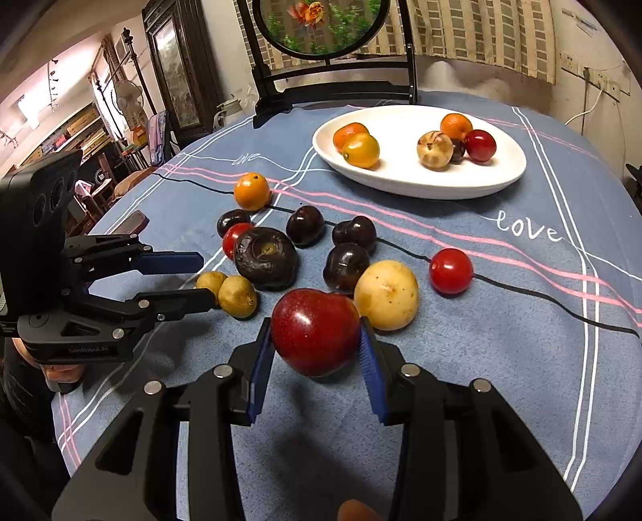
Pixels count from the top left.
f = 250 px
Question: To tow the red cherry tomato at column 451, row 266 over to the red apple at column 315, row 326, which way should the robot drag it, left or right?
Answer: left

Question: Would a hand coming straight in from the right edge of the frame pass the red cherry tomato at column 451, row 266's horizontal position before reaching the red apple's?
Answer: yes

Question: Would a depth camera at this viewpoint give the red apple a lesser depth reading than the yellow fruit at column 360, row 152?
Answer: yes

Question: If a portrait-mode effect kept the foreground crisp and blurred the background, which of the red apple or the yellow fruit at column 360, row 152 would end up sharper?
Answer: the red apple

